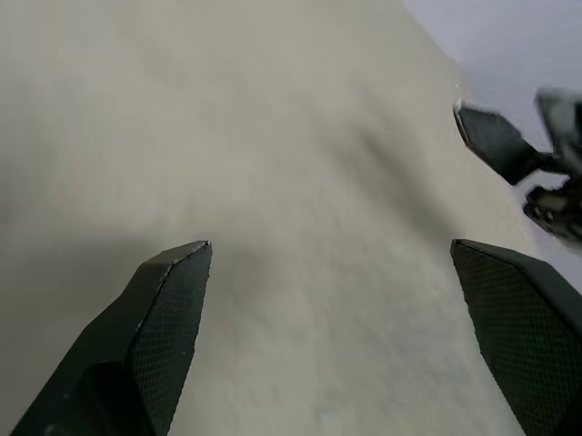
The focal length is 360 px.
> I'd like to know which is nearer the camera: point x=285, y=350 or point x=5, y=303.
point x=5, y=303
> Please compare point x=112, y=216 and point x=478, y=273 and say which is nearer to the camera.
point x=478, y=273
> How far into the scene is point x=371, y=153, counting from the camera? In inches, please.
about 11.5 inches
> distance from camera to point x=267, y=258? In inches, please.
about 6.6 inches
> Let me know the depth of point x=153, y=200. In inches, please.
about 5.5 inches
